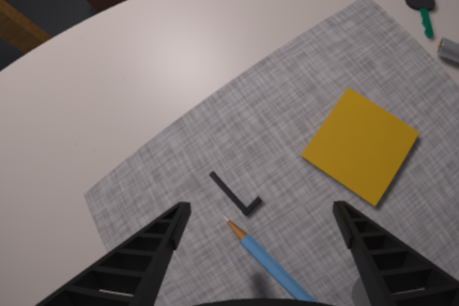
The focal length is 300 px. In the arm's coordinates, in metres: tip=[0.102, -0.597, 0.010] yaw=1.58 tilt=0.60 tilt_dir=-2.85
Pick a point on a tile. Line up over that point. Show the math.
Tile: pixel (361, 146)
Spot straight below the gripper: (273, 211)
Error right in the picture ≈ 0.056 m
Error up in the picture ≈ 0.037 m
Picture right, in the arm's axes = (cos(yaw), sin(yaw)) = (cos(1.58), sin(1.58)) = (-0.009, 1.000)
Picture up, in the arm's axes = (-sin(yaw), cos(yaw)) = (-1.000, -0.009)
Move = error right * picture right + error up * picture up = 0.056 * (-0.009, 1.000) + 0.037 * (-1.000, -0.009) = (-0.038, 0.056) m
Goal = tip + move = (0.102, -0.597) + (-0.038, 0.056) = (0.064, -0.541) m
Distance to move = sqrt((-0.038)^2 + 0.056^2) = 0.068 m
Already lined up (within 0.02 m)? 0.068 >= 0.02, so no
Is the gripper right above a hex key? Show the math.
Hex key: pixel (234, 197)
Spot straight below the gripper: (273, 211)
Error right in the picture ≈ -0.025 m
Error up in the picture ≈ 0.009 m
Picture right, in the arm's axes = (cos(yaw), sin(yaw)) = (cos(1.58), sin(1.58)) = (-0.009, 1.000)
Picture up, in the arm's axes = (-sin(yaw), cos(yaw)) = (-1.000, -0.009)
Move = error right * picture right + error up * picture up = -0.025 * (-0.009, 1.000) + 0.009 * (-1.000, -0.009) = (-0.009, -0.025) m
Goal = tip + move = (0.102, -0.597) + (-0.009, -0.025) = (0.093, -0.622) m
Distance to move = sqrt((-0.009)^2 + (-0.025)^2) = 0.027 m
Lined up (within 0.02 m)? 0.027 >= 0.02, so no
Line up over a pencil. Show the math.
Pencil: pixel (270, 263)
Spot straight below the gripper: (273, 211)
Error right in the picture ≈ -0.001 m
Error up in the picture ≈ -0.033 m
Picture right, in the arm's axes = (cos(yaw), sin(yaw)) = (cos(1.58), sin(1.58)) = (-0.009, 1.000)
Picture up, in the arm's axes = (-sin(yaw), cos(yaw)) = (-1.000, -0.009)
Move = error right * picture right + error up * picture up = -0.001 * (-0.009, 1.000) + (-0.033) * (-1.000, -0.009) = (0.033, -0.001) m
Goal = tip + move = (0.102, -0.597) + (0.033, -0.001) = (0.135, -0.598) m
Distance to move = sqrt(0.033^2 + (-0.001)^2) = 0.033 m
Already lined up (within 0.02 m)? 0.033 >= 0.02, so no
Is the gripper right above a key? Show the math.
Key: pixel (422, 4)
Spot straight below the gripper: (273, 211)
Error right in the picture ≈ 0.126 m
Error up in the picture ≈ 0.152 m
Picture right, in the arm's axes = (cos(yaw), sin(yaw)) = (cos(1.58), sin(1.58)) = (-0.009, 1.000)
Picture up, in the arm's axes = (-sin(yaw), cos(yaw)) = (-1.000, -0.009)
Move = error right * picture right + error up * picture up = 0.126 * (-0.009, 1.000) + 0.152 * (-1.000, -0.009) = (-0.153, 0.125) m
Goal = tip + move = (0.102, -0.597) + (-0.153, 0.125) = (-0.051, -0.472) m
Distance to move = sqrt((-0.153)^2 + 0.125^2) = 0.198 m
Lined up (within 0.02 m)? 0.198 >= 0.02, so no
